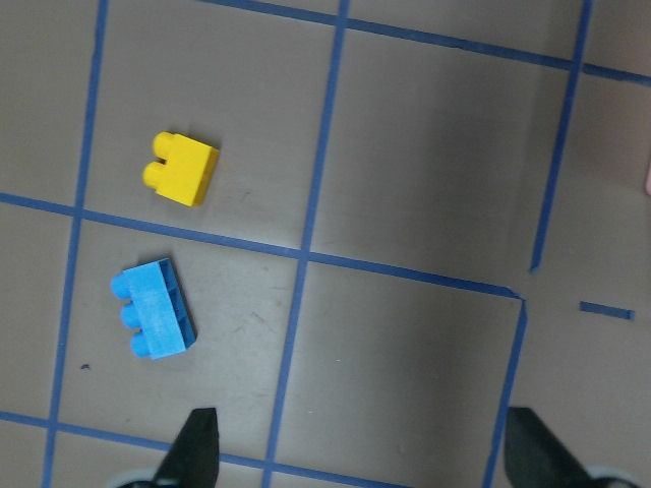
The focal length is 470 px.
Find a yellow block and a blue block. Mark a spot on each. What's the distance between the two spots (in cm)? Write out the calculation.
Yellow block: pixel (179, 180), depth ≈ 45.6 cm
Blue block: pixel (155, 310), depth ≈ 46.4 cm
Offset across the image ≈ 13.0 cm
Depth offset = 46.4 - 45.6 = 0.8 cm
Straight-line distance = √(offset across the image² + depth offset²) = √(13.0² + 0.8²) = 13.0 cm
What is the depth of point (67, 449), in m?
0.512
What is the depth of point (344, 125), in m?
0.474
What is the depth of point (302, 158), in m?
0.478
